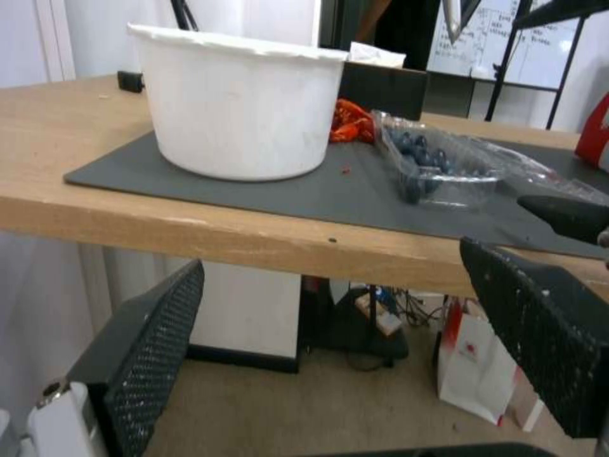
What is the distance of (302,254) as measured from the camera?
225 mm

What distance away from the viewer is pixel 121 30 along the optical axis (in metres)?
0.815

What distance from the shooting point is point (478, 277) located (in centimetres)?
10.7

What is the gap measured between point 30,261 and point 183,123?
67.9cm

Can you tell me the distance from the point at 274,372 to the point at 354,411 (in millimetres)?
305

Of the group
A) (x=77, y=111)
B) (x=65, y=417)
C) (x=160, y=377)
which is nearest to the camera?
(x=65, y=417)

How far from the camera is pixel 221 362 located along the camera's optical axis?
1.139 metres

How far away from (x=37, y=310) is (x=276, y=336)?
67.7 cm

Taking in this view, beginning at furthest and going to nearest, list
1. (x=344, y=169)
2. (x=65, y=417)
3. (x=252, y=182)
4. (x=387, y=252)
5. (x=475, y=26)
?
(x=475, y=26) → (x=344, y=169) → (x=252, y=182) → (x=387, y=252) → (x=65, y=417)

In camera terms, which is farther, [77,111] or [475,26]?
[475,26]

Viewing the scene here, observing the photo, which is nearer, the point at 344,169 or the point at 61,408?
the point at 61,408

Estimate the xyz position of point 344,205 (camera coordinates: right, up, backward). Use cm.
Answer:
(3.9, 1.6, -27.3)

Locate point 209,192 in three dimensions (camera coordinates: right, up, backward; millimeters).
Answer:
(-79, 25, -265)

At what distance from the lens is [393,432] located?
39.37 inches

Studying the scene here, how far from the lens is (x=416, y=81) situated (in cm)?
67.2

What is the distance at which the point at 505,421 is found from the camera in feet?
3.479

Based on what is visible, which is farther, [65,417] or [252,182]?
[252,182]

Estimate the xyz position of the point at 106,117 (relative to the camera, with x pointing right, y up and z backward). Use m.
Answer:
(-0.276, 0.120, -0.434)

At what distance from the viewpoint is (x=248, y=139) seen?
26.8 cm

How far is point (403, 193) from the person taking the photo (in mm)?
297

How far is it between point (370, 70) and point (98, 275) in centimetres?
85.5

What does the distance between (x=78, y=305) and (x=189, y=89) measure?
32.98 inches

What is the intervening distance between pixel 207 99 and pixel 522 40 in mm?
2636
